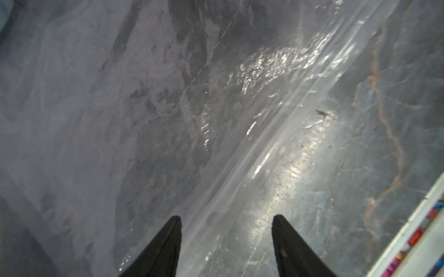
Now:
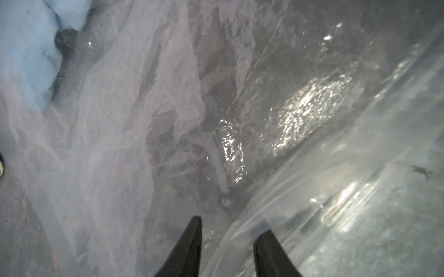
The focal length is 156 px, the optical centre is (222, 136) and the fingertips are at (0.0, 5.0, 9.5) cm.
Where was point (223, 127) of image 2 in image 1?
[194, 86]
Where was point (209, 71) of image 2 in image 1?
[182, 37]
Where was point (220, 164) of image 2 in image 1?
[191, 116]
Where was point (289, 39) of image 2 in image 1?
[247, 16]
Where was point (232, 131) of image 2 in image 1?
[201, 89]
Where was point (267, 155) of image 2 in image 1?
[229, 107]
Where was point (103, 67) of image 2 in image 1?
[68, 22]
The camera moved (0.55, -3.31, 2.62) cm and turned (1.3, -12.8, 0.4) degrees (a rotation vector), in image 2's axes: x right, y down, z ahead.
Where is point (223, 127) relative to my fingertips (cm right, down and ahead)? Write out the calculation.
In image 1: (194, 86)
Lens distortion: small
Without the rotation = (194, 86) rotated by (-1.3, 12.8, -0.4) degrees = (229, 91)
Parallax in y = 91 - 127 = -36 px
Pixels from centre = 91 - 136 = -45 px
Depth = (focal length * move down - pixels from centre * move ahead) / parallax = (156 * (-3.31) - (-45) * 2.62) / (-36) = (-516.36 - (-117.9)) / (-36) = -398.46 / (-36) = 11.1 cm
Right of the camera = (x - centre x) * depth / focal length = (223 - 222) * 11.1 / 156 = 0.1 cm
Down from the camera = (y - centre y) * depth / focal length = (127 - 136) * 11.1 / 156 = -0.6 cm
From the fingertips = (right, down, depth) - fingertips = (0.1, -0.6, 11.1) - (0.0, 5.0, 9.5) = (0.1, -5.6, 1.6) cm
Would closing now pinch that exact spot? no
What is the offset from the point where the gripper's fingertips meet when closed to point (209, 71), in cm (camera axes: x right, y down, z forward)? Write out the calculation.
In image 1: (182, 37)
Lens distortion: small, but non-square pixels can throw off triangulation
Depth: about 11.7 cm
Right of the camera: about -1.0 cm
Down from the camera: about -4.6 cm
From the fingertips = (right, down, depth) - fingertips = (-1.0, -4.6, 11.7) - (0.0, 5.0, 9.5) = (-1.0, -9.6, 2.2) cm
Would closing now pinch that exact spot? no
